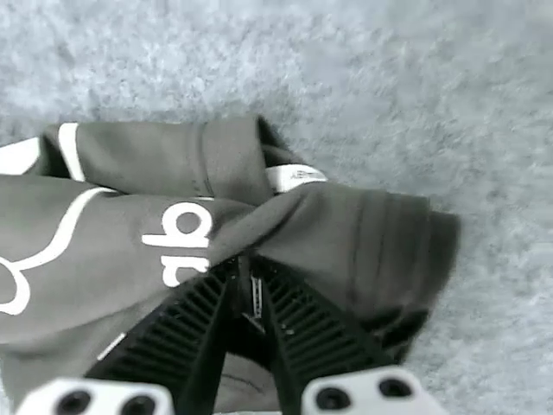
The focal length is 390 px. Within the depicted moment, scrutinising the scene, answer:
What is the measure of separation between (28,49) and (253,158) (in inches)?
3.40

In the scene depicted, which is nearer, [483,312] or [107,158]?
[107,158]

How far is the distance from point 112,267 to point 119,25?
8.1 cm

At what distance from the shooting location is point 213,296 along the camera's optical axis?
0.108m

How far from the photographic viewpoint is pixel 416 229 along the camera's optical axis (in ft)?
0.449

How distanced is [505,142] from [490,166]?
0.41 inches

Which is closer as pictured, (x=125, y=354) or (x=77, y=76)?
(x=125, y=354)

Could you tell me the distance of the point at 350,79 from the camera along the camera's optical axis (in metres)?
0.141

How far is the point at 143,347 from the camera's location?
8.7 cm

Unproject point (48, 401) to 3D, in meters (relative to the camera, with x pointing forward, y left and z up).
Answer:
(0.070, 0.039, -0.035)

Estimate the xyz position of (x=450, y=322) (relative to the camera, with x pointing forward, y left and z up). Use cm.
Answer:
(18.4, -8.6, -5.6)

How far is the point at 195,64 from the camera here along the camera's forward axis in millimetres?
138

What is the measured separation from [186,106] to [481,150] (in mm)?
114

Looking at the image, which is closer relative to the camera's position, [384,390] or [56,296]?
[384,390]

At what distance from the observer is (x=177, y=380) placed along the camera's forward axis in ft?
0.260

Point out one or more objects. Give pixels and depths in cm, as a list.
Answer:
- dark grey shirt (130,251): 12.7 cm

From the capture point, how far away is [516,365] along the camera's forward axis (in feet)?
0.641

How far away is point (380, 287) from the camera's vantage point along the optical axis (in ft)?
0.455
